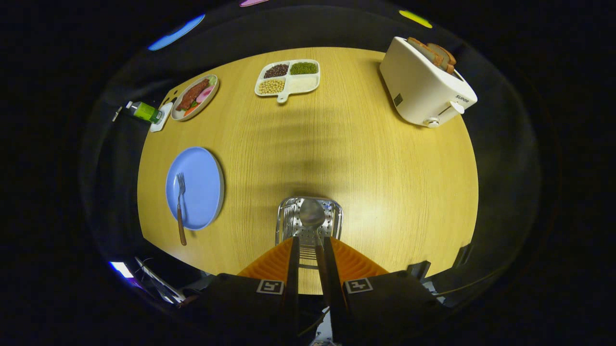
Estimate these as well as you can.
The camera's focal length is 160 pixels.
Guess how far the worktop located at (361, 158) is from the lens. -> 27.6 cm from the camera.
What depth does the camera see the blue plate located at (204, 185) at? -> About 29.9 cm from the camera.
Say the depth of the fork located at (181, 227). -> The depth is 25.3 cm.
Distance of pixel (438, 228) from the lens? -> 24.3 cm from the camera.
